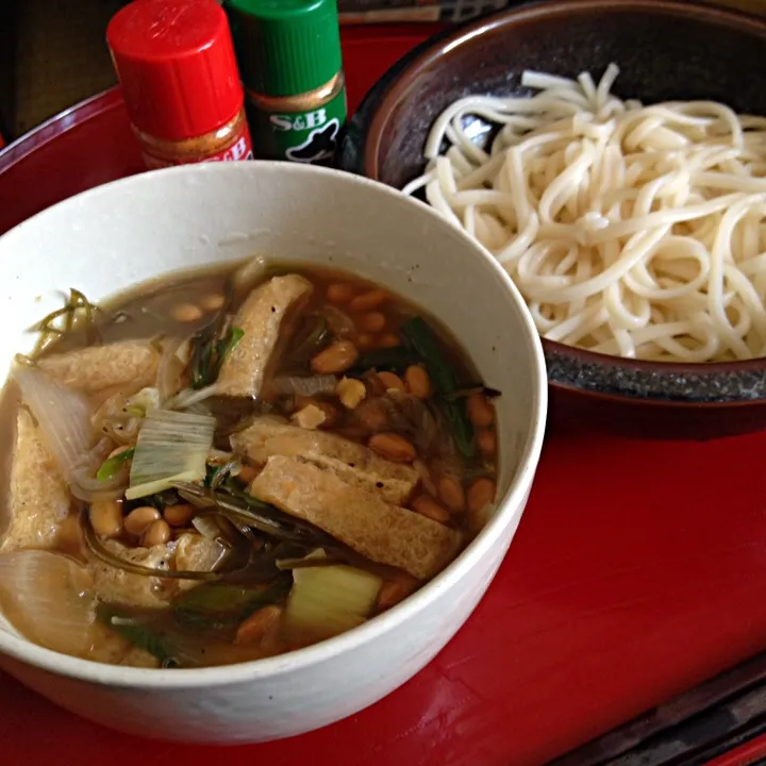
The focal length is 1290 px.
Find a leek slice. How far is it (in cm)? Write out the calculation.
Location: (329, 600)
Endpoints: (284, 620), (380, 578)
Size in the image = sqrt((380 - 284)**2 + (620 - 578)**2) = 105 px
Physical size ~ 2.3 cm
Distance from the camera = focal length * physical size / size in the image = 1290 * 2.3 / 105 = 28.3 cm
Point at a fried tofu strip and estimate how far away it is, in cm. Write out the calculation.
Location: (357, 517)
Endpoints: (262, 472), (449, 560)
Size in the image = sqrt((449 - 262)**2 + (560 - 472)**2) = 207 px
Physical size ~ 4.7 cm
Distance from the camera = focal length * physical size / size in the image = 1290 * 4.7 / 207 = 29.3 cm
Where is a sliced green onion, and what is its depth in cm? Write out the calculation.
Location: (442, 382)
Endpoints: (414, 317), (472, 456)
Size in the image = sqrt((472 - 414)**2 + (456 - 317)**2) = 151 px
Physical size ~ 3.8 cm
Distance from the camera = focal length * physical size / size in the image = 1290 * 3.8 / 151 = 32.5 cm
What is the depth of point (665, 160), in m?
0.40
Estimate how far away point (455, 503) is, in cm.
30.1
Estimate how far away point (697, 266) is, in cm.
38.1
